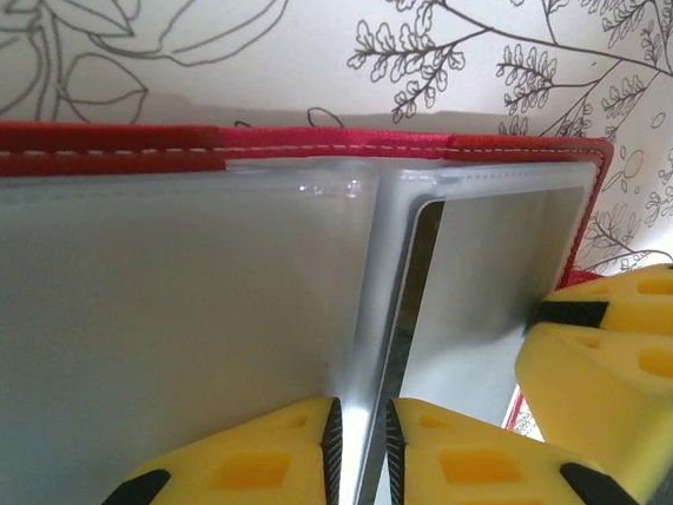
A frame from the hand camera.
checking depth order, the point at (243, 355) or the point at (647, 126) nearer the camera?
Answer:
the point at (243, 355)
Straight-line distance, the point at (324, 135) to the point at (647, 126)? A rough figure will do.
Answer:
approximately 11 centimeters
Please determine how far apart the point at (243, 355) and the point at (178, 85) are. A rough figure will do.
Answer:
approximately 4 centimeters
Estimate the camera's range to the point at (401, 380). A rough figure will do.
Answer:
approximately 10 centimeters
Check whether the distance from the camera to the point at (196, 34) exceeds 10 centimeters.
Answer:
no
